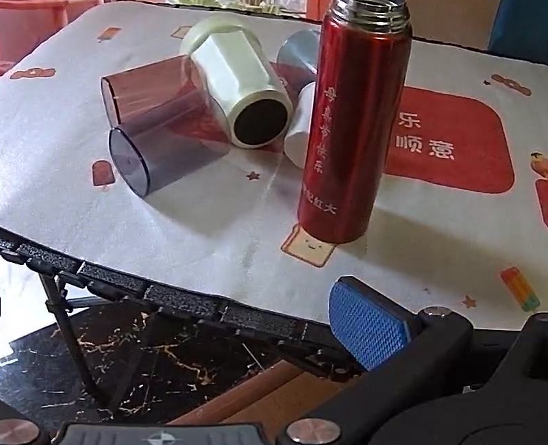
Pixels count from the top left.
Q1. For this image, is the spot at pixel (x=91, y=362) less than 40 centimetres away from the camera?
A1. no

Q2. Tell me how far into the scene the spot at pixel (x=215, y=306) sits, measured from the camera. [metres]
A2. 0.376 metres

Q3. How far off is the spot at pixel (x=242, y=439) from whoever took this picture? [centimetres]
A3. 6.5 centimetres

